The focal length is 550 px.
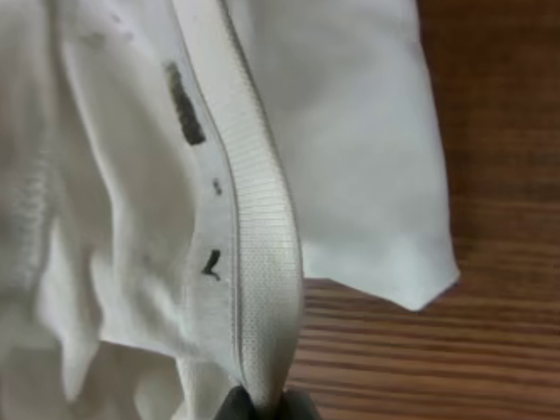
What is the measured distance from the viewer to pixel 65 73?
0.173m

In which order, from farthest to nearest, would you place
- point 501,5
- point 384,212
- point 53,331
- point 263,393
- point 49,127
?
1. point 53,331
2. point 49,127
3. point 384,212
4. point 501,5
5. point 263,393

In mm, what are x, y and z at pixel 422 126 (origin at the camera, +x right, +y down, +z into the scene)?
(37, -22, 144)

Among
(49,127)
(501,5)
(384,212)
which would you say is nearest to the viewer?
(501,5)

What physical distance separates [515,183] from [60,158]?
0.143m

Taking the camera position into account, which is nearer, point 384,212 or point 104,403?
point 384,212

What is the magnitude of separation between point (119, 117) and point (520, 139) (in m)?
0.116

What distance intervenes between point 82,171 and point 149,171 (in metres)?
0.029

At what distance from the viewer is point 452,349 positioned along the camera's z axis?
0.570ft

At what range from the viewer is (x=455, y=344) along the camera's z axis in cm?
17.3

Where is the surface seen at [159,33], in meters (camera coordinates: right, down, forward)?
(-0.033, -0.049, 0.152)

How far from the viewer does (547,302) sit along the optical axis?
0.516 feet

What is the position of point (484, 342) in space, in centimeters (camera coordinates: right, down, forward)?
(6.3, 4.1, 16.9)

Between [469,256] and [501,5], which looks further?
[469,256]

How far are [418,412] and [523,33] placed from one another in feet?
0.413

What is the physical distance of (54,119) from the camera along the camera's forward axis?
181 mm

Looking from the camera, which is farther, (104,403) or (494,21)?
(104,403)

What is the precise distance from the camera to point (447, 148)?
0.492 feet

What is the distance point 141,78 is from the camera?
16.4 cm

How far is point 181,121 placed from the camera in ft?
0.524

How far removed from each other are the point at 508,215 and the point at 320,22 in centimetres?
7.3

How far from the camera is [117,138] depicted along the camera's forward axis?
6.70 inches
